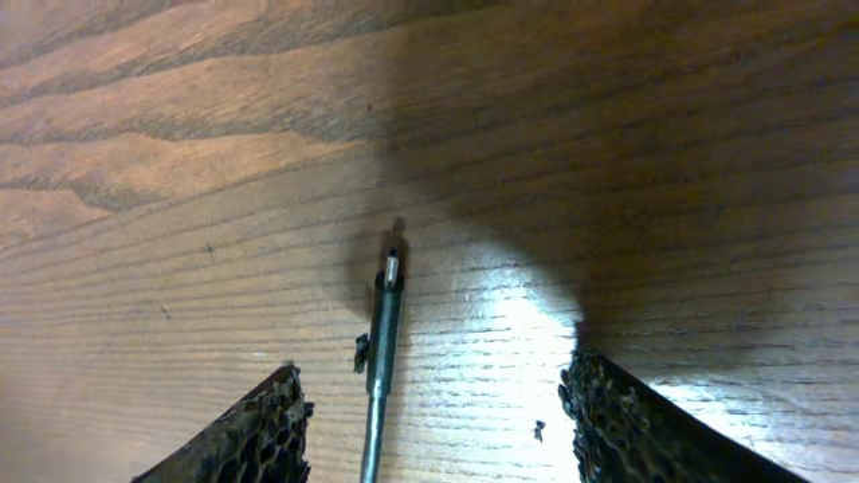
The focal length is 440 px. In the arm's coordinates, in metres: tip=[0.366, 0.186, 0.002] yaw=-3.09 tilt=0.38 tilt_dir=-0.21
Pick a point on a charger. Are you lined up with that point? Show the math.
Charger: pixel (383, 350)
Where the gripper would land: (447, 361)
Gap right in the image ≈ -0.015 m
Gap up in the image ≈ 0.002 m
Image right, in the arm's axes = (cos(yaw), sin(yaw)) = (cos(-3.09), sin(-3.09)) = (-0.999, -0.052)
Image up, in the arm's axes = (-sin(yaw), cos(yaw)) = (0.052, -0.999)
Move = gap right × image right + gap up × image up = -0.015 × (-0.999, -0.052) + 0.002 × (0.052, -0.999) = (0.015, -0.001) m
Goal = tip + move = (0.366, 0.186) + (0.015, -0.001) = (0.381, 0.185) m
Length of the move = √(0.015² + (-0.001)²) = 0.015 m
Lined up (within 0.02 m)? 0.015 < 0.02, so yes
